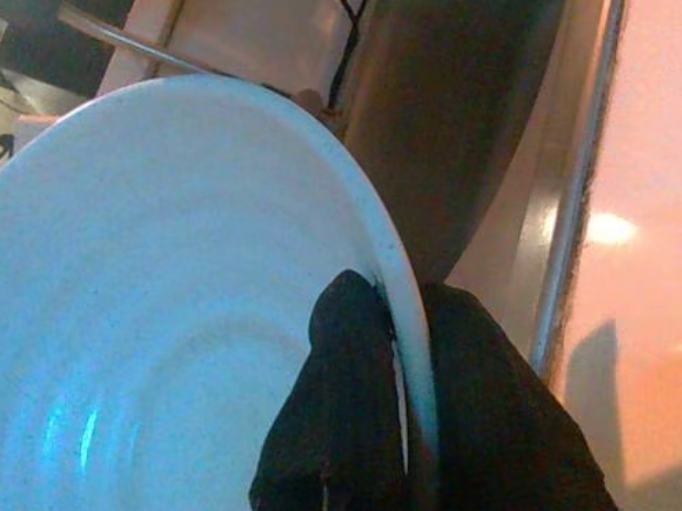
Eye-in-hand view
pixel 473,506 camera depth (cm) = 6.0
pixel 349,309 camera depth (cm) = 7.9
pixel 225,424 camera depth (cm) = 14.4
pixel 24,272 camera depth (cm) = 16.1
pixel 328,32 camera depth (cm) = 65.0
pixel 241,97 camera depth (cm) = 10.5
